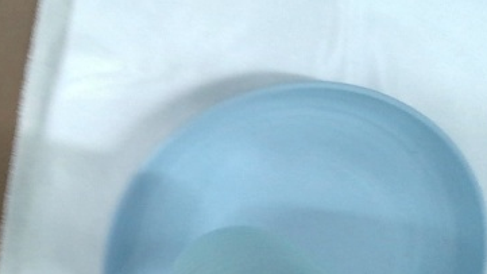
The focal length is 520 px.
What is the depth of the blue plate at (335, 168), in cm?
27.6
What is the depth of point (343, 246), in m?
0.28
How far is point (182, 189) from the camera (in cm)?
26.9
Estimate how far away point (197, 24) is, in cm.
24.7
